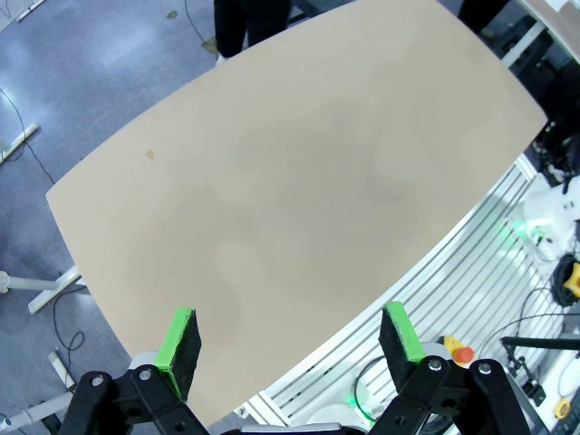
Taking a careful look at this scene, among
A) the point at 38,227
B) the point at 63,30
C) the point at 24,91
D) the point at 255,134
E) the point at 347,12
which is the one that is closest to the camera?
the point at 255,134

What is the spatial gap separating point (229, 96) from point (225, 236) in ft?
0.991

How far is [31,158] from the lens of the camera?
151.5 centimetres

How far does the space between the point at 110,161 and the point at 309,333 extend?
0.531 metres

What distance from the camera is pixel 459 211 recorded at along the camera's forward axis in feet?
2.074

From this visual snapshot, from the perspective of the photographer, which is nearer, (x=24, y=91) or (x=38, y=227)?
(x=38, y=227)

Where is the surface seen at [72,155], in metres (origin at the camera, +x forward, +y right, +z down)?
(1.535, -1.211, -0.378)

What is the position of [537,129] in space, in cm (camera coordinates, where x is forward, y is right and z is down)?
(70.3, 69.3, -26.2)

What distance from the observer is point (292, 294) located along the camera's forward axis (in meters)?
0.581

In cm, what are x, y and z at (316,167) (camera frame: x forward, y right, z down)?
(63.6, 5.3, -10.9)

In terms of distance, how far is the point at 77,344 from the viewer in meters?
1.325

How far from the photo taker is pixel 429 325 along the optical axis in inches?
28.16

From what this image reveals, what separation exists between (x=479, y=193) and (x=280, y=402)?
0.645 meters

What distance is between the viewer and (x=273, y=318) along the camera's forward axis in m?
0.570

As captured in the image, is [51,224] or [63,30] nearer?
[51,224]

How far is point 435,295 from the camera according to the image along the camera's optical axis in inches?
28.80

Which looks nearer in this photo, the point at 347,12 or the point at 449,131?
the point at 449,131

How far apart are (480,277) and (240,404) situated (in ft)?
2.136

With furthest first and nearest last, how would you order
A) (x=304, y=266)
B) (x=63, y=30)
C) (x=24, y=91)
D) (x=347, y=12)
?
(x=63, y=30)
(x=24, y=91)
(x=347, y=12)
(x=304, y=266)

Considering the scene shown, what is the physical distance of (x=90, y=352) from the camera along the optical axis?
4.344 ft

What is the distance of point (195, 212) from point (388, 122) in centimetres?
44.3

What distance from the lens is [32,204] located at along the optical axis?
4.794 ft

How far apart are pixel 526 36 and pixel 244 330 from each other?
6.204 ft
